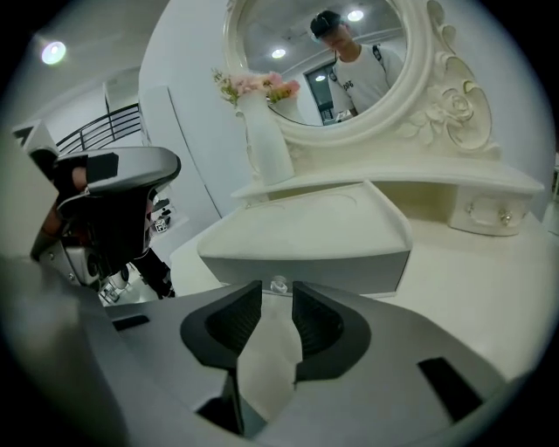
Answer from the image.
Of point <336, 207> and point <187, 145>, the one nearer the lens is point <336, 207>.
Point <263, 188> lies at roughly 13 inches from the camera.
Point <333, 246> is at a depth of 4 inches.
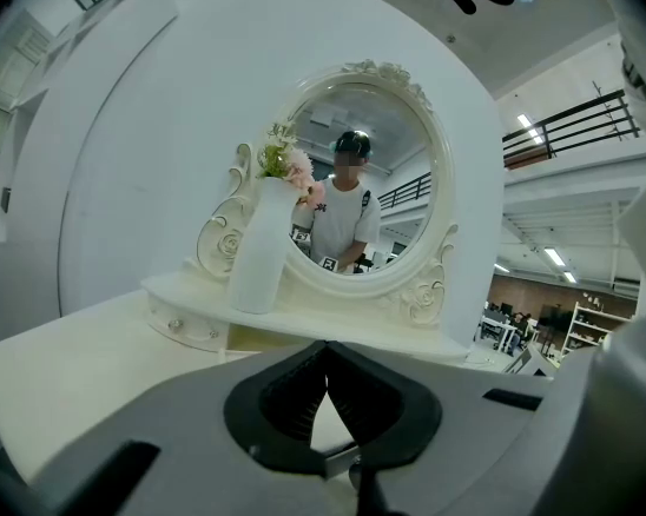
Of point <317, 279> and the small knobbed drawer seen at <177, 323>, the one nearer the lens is the small knobbed drawer seen at <177, 323>.
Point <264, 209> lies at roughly 12 inches from the camera.
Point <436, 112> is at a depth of 16 inches.
